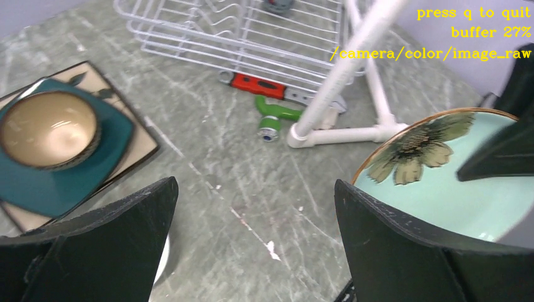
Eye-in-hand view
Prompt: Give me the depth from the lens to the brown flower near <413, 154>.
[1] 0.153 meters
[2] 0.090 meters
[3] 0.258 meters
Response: 3

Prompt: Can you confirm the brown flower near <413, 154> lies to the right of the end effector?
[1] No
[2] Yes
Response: 2

